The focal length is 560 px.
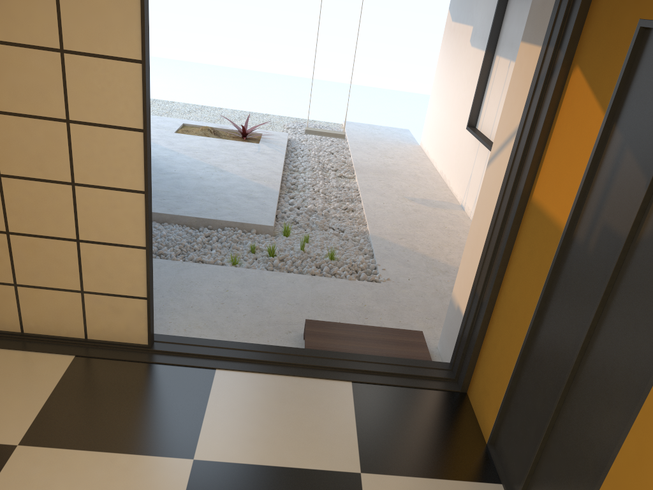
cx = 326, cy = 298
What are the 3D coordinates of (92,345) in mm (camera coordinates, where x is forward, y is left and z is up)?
(2730, 1133, -229)

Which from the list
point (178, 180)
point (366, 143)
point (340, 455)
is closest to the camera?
point (340, 455)

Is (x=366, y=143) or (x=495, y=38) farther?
(x=366, y=143)

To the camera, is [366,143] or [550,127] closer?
[550,127]

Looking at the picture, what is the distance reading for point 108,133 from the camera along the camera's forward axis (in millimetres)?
2275

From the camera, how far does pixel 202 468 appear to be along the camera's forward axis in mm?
2164

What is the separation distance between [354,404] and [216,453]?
2.28 feet

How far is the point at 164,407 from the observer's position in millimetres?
2434

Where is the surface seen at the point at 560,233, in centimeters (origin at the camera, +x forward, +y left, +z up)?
(203, -85, 23)

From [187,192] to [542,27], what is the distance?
3413mm

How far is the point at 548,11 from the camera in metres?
2.34

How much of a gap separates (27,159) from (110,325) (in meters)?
0.82

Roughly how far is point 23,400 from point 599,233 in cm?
231

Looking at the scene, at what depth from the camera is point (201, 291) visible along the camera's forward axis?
11.9 feet

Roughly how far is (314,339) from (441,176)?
4.36 m

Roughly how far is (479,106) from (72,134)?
14.3 ft

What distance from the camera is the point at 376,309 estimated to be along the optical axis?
373 cm

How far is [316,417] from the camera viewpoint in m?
2.51

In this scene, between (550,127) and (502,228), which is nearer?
(550,127)

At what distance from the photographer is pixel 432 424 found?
2.57 m

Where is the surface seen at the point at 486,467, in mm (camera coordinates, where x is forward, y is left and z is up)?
(2373, -673, -715)

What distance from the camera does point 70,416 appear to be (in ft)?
7.58

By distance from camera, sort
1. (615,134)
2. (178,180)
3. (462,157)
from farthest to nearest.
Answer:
(462,157), (178,180), (615,134)
